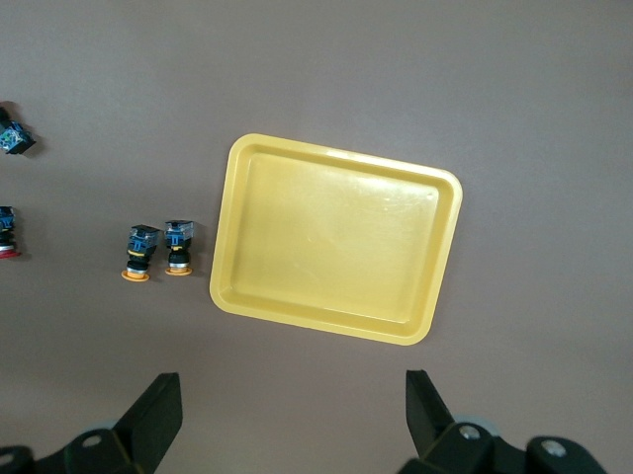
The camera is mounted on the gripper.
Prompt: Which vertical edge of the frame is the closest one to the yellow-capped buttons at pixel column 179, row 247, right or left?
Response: Left

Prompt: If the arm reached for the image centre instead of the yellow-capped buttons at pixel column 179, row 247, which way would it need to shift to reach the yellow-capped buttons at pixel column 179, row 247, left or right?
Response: Left

